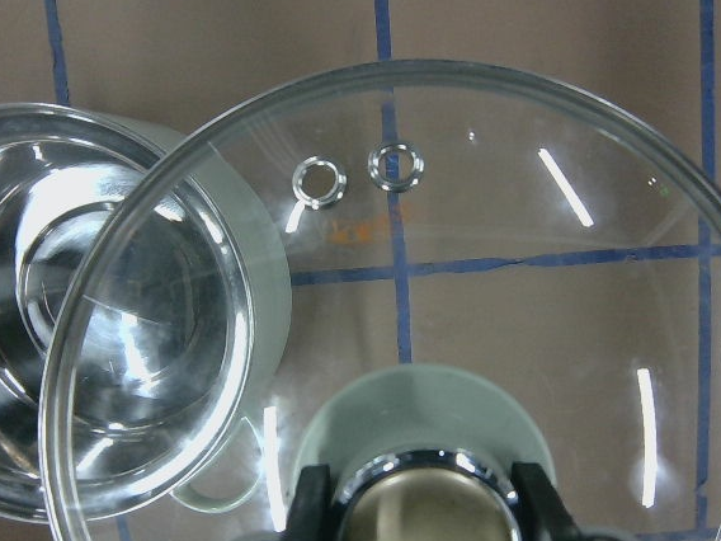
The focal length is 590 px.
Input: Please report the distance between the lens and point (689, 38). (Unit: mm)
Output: 424
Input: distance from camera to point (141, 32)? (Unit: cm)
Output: 44.0
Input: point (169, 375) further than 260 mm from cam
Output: yes
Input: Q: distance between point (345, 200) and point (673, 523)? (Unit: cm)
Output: 37.4
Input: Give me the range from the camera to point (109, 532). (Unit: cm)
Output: 40.4
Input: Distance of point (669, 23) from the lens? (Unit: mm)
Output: 423
